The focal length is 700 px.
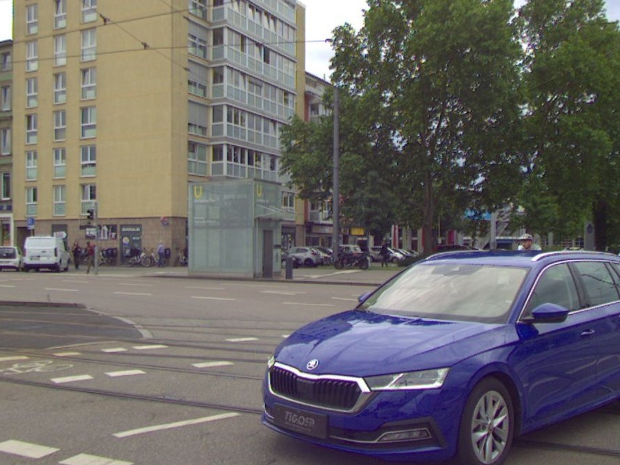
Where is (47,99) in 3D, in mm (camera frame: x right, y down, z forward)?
(-19700, -9563, 50758)

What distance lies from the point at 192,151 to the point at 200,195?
20.4 metres

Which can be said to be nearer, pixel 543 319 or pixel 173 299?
pixel 543 319

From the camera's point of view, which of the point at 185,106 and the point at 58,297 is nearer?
the point at 58,297

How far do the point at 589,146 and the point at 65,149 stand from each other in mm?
35191

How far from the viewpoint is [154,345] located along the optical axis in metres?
10.6

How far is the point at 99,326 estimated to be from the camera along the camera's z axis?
13.1 metres

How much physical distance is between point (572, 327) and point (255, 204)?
82.0ft

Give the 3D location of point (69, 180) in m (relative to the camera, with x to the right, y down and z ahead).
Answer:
(-17.63, -3.67, 49.68)

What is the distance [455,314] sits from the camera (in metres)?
5.41

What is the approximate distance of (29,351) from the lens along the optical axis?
984 cm

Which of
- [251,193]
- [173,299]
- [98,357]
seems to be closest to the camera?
[98,357]

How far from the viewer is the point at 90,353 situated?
381 inches

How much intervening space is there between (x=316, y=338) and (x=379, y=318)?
20.9 inches

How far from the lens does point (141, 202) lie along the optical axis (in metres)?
46.8

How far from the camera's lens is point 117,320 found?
1401 centimetres

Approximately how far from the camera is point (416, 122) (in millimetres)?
43326

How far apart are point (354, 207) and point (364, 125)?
5.39 m

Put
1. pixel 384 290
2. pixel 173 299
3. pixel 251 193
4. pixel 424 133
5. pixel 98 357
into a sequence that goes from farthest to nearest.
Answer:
pixel 424 133
pixel 251 193
pixel 173 299
pixel 98 357
pixel 384 290

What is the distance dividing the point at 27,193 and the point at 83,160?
577 cm

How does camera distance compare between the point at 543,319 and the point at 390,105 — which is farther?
the point at 390,105

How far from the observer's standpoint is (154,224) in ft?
152

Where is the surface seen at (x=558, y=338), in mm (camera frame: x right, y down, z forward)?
(1836, 763, 5376)
